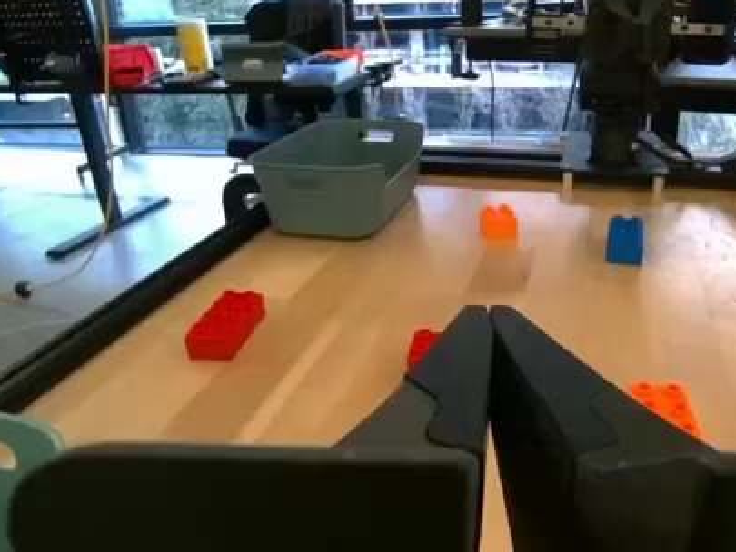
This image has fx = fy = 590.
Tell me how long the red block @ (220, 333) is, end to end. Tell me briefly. close to 6.8 cm
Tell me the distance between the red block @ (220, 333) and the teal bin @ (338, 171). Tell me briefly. Close to 21.1 cm.
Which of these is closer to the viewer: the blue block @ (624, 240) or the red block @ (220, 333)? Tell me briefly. That would be the red block.
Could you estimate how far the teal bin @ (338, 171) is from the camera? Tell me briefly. The teal bin @ (338, 171) sits about 56.6 cm away.
